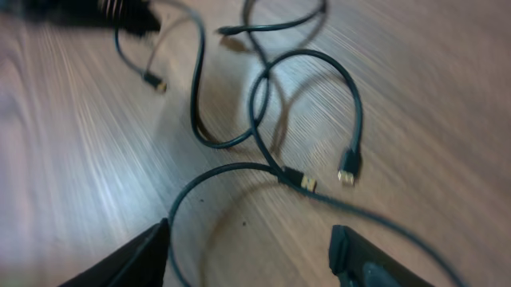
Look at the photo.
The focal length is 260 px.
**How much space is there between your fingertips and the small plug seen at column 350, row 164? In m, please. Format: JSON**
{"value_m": 0.149}

